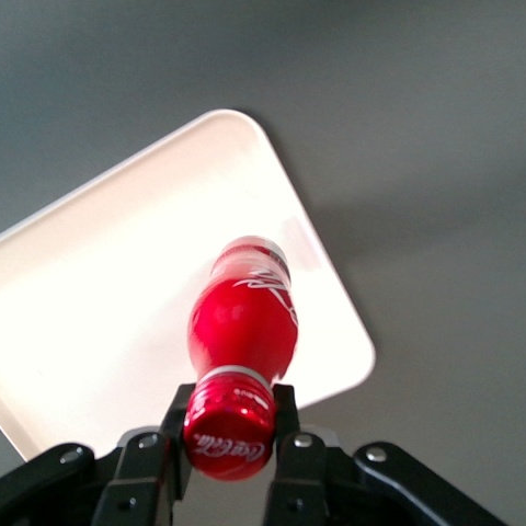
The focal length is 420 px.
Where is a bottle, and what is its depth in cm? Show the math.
Pixel: (243, 323)
Edges: (189, 347), (286, 369)
Size in pixels = √((286 - 189)² + (369 - 347)²) = 99 px
True size ≈ 3.7 cm
Depth = focal length · true size / size in pixels = 420 · 3.7 / 99 = 15.7 cm
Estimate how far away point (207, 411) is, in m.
0.112
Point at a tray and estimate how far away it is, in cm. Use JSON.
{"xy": [58, 320], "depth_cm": 39.5}
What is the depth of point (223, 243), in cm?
36.2
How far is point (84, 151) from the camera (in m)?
0.349
